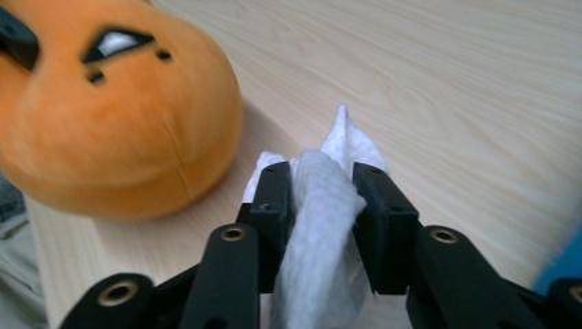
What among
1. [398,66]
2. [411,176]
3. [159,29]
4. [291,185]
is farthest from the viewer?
[398,66]

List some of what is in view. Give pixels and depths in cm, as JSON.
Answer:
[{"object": "crumpled white wipe", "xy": [319, 206], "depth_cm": 7.9}]

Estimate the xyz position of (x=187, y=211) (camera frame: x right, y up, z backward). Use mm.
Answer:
(-61, -28, -176)

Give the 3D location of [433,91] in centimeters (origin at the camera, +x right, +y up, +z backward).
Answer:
(10.3, 5.3, -21.5)

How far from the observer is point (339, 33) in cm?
28.1

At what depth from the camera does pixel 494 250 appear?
14.0cm

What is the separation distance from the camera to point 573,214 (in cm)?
14.6

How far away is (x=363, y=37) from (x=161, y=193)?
0.734 ft

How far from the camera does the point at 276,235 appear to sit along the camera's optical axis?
72 millimetres

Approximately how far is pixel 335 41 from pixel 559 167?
19.1cm

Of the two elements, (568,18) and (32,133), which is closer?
(32,133)

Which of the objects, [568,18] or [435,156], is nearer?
[435,156]

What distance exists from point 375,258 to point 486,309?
0.093 ft

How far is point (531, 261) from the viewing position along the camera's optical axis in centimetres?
13.5

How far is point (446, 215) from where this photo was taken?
15.4cm

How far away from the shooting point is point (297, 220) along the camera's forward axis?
79 millimetres

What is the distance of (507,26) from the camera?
25.5 cm

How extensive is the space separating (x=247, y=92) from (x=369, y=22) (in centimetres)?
14.4
